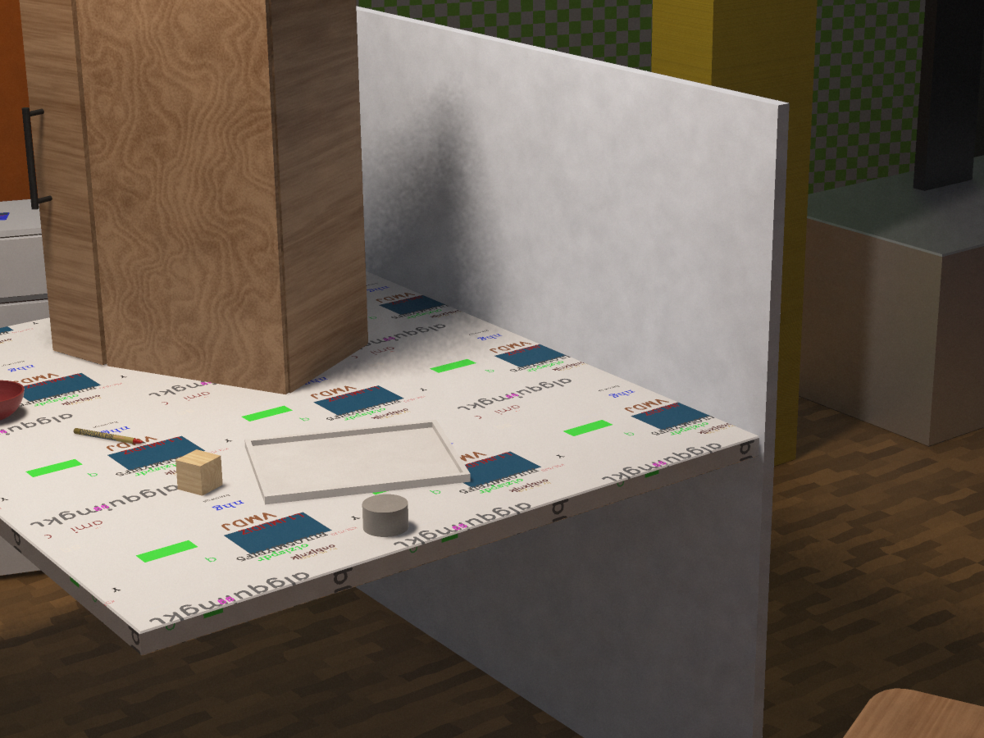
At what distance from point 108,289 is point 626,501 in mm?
836

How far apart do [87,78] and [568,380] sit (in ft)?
2.695

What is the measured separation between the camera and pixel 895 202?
14.654 ft

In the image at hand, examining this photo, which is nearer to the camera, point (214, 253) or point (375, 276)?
point (214, 253)

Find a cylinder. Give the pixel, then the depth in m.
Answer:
(385, 515), 2.259 m

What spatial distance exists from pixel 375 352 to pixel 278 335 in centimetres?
23.7

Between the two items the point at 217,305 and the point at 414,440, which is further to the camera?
the point at 217,305

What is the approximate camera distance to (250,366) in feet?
8.998

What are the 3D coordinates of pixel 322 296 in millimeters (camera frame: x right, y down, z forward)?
(-250, -107, 2785)

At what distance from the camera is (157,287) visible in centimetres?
276.8

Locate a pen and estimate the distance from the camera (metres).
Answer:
(107, 436), 2.570 metres

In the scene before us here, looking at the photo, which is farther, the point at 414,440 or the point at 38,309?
the point at 38,309

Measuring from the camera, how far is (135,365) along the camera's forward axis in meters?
2.832

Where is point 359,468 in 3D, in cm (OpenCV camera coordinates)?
(-17.3, 13.0, 246.1)

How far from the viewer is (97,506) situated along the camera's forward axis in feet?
7.755

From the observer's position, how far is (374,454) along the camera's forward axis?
2.505 m

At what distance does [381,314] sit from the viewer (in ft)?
10.096

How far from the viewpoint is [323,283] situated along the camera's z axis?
9.128ft

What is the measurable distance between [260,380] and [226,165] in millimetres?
319
